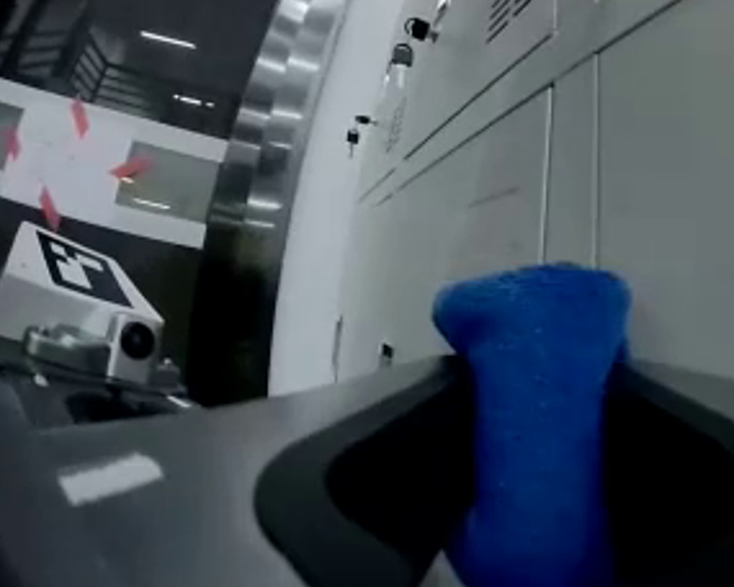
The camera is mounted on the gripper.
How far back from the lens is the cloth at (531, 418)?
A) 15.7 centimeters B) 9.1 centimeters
B
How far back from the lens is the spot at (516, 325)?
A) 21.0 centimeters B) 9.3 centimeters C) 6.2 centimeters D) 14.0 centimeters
B
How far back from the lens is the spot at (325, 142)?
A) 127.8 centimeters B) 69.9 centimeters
B
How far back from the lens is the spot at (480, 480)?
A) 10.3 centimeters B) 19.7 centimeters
A
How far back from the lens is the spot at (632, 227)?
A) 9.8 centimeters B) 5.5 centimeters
A
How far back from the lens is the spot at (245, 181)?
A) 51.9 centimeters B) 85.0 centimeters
B
